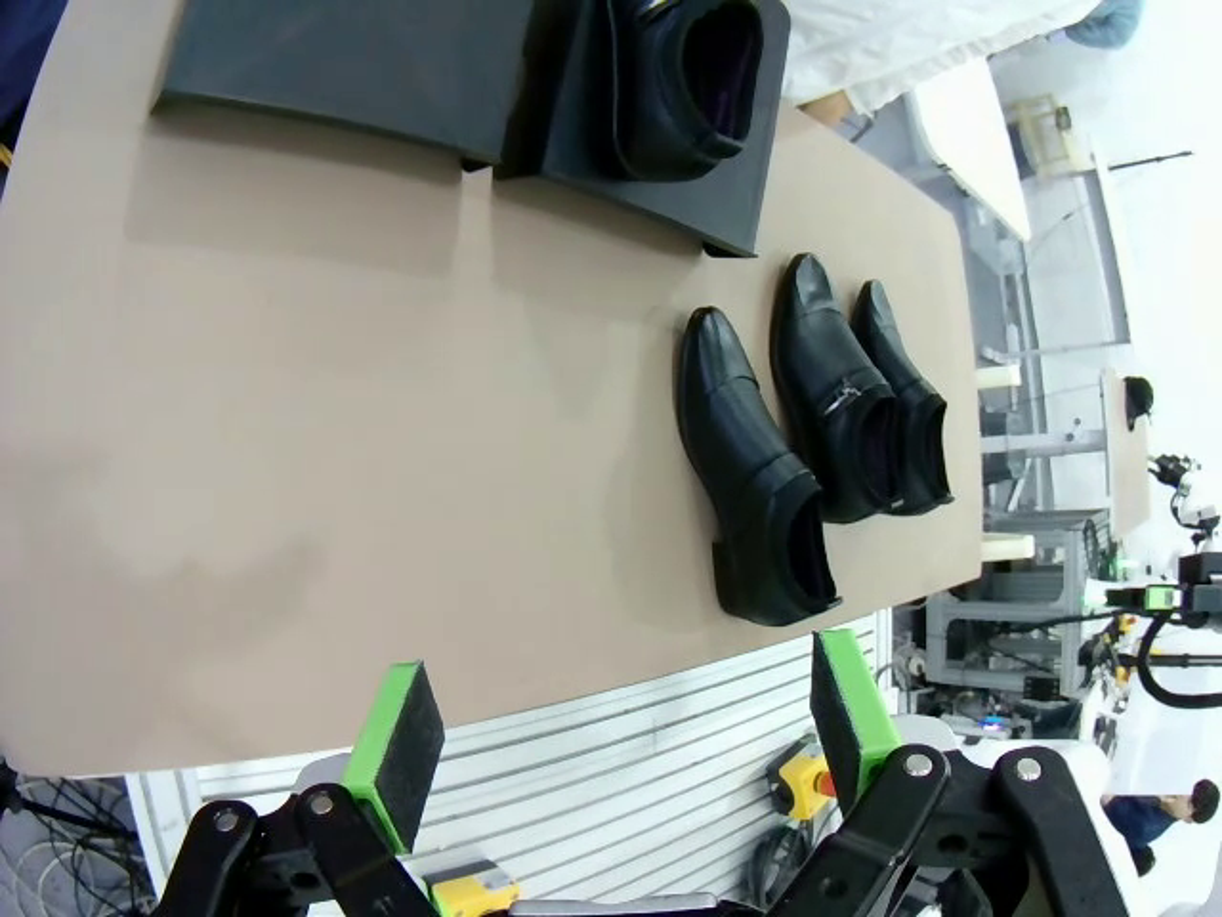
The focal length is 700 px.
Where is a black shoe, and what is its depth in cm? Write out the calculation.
Position in the image: (770, 562)
Edge pixels: (713, 308), (787, 624)
Size in pixels = sqrt((787 - 713)**2 + (624 - 308)**2) = 325 px
Real size ~ 26.7 cm
Depth = focal length * real size / size in pixels = 700 * 26.7 / 325 = 57.5 cm
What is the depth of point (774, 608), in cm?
54.3
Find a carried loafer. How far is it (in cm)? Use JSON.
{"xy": [923, 409], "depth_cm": 69.1}
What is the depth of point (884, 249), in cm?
83.0
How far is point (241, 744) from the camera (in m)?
0.345
